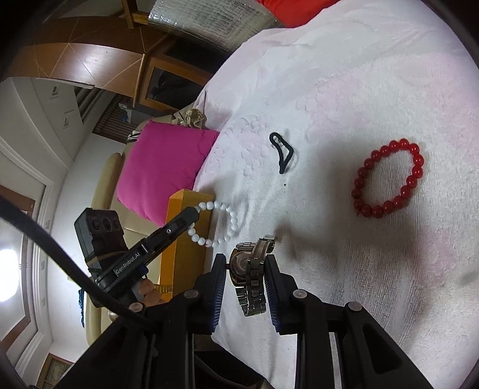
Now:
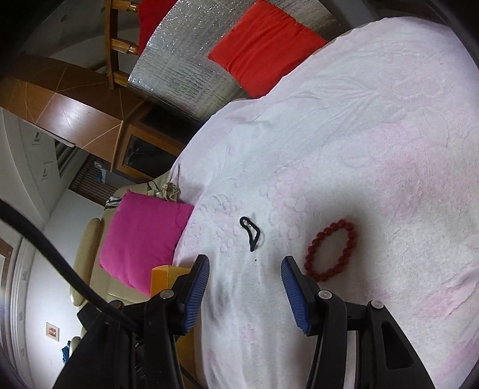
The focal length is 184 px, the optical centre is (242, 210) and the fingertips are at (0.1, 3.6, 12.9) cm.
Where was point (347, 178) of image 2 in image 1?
[408, 95]
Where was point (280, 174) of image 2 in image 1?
[321, 86]
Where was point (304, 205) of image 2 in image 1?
[352, 119]
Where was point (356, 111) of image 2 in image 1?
[411, 37]
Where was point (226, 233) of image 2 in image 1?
[252, 153]
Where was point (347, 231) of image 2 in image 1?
[411, 154]
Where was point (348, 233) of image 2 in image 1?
[412, 158]
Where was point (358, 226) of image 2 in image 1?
[424, 151]
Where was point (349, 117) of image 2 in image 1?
[404, 40]
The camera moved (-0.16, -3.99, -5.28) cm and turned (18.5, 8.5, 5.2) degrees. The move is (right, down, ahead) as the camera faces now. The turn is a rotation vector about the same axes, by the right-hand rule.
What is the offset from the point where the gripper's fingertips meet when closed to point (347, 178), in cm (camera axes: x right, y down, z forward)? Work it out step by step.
Same point in image 1: (408, 95)
Lens distortion: too large to triangulate
Estimated depth: about 18.6 cm
Right of the camera: about 12.1 cm
Down from the camera: about -3.7 cm
From the fingertips = (right, down, depth) - fingertips = (12.1, -3.7, 18.6) - (0.1, 3.6, 12.9) = (12.0, -7.3, 5.7) cm
Would the fingertips close on that exact spot? no
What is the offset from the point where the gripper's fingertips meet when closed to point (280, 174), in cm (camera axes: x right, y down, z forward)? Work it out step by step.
Same point in image 1: (321, 86)
Lens distortion: too large to triangulate
Estimated depth: about 28.2 cm
Right of the camera: about 5.9 cm
Down from the camera: about -5.7 cm
From the fingertips = (right, down, depth) - fingertips = (5.9, -5.7, 28.2) - (0.1, 3.6, 12.9) = (5.8, -9.3, 15.3) cm
Would the fingertips close on that exact spot? no
